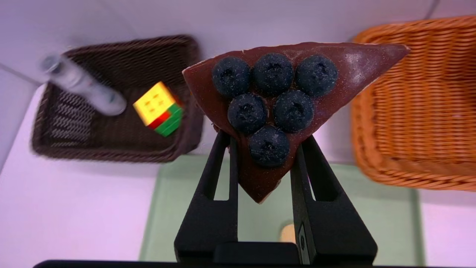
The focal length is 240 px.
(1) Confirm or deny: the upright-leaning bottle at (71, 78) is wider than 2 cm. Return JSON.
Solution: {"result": true}
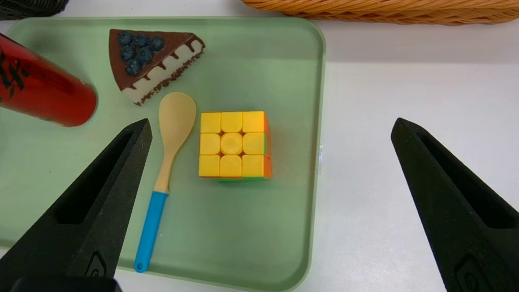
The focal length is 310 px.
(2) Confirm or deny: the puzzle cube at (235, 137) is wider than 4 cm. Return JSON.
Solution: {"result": true}
